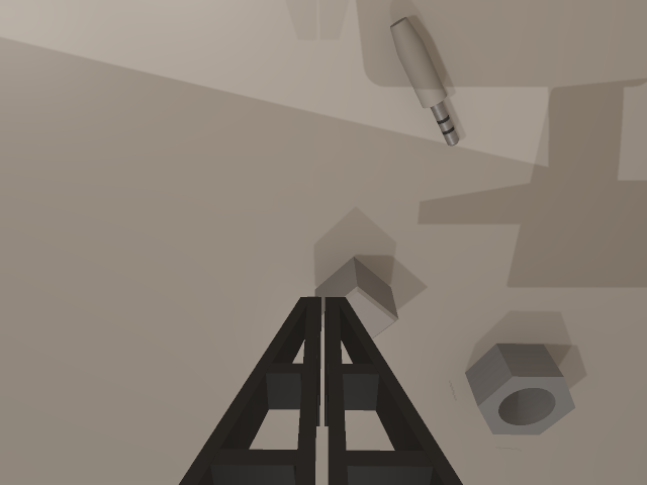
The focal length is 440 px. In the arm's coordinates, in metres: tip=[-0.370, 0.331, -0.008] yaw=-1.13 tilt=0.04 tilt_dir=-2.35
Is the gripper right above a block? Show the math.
Block: at (361, 296)
Going straight down, the gripper lands at: (321, 212)
Gap right in the image ≈ 0.012 m
Gap up in the image ≈ -0.019 m
Image right, in the arm's axes = (cos(yaw), sin(yaw)) = (cos(-1.13), sin(-1.13)) = (0.427, -0.904)
Image up, in the arm's axes = (-sin(yaw), cos(yaw)) = (0.904, 0.427)
Move = gap right × image right + gap up × image up = 0.012 × (0.427, -0.904) + (-0.019) × (0.904, 0.427) = (-0.012, -0.019) m
Goal = tip + move = (-0.370, 0.331) + (-0.012, -0.019) = (-0.382, 0.312) m
Distance to move = √((-0.012)² + (-0.019)²) = 0.022 m
Lined up (within 0.02 m)? 0.022 ≥ 0.02, so no
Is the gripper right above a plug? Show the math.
Plug: at (423, 75)
Going straight down, the gripper lands at: (321, 212)
Gap right in the image ≈ 0.026 m
Gap up in the image ≈ 0.043 m
Image right, in the arm's axes = (cos(yaw), sin(yaw)) = (cos(-1.13), sin(-1.13)) = (0.427, -0.904)
Image up, in the arm's axes = (-sin(yaw), cos(yaw)) = (0.904, 0.427)
Move = gap right × image right + gap up × image up = 0.026 × (0.427, -0.904) + 0.043 × (0.904, 0.427) = (0.050, -0.005) m
Goal = tip + move = (-0.370, 0.331) + (0.050, -0.005) = (-0.320, 0.326) m
Distance to move = √(0.050² + (-0.005)²) = 0.050 m
Lined up (within 0.02 m)? 0.050 ≥ 0.02, so no
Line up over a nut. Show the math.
Nut: at (512, 376)
Going straight down, the gripper lands at: (321, 212)
Gap right in the image ≈ 0.068 m
Gap up in the image ≈ -0.057 m
Image right, in the arm's axes = (cos(yaw), sin(yaw)) = (cos(-1.13), sin(-1.13)) = (0.427, -0.904)
Image up, in the arm's axes = (-sin(yaw), cos(yaw)) = (0.904, 0.427)
Move = gap right × image right + gap up × image up = 0.068 × (0.427, -0.904) + (-0.057) × (0.904, 0.427) = (-0.022, -0.086) m
Goal = tip + move = (-0.370, 0.331) + (-0.022, -0.086) = (-0.392, 0.245) m
Distance to move = √((-0.022)² + (-0.086)²) = 0.089 m
Already lined up (within 0.02 m)? 0.089 ≥ 0.02, so no
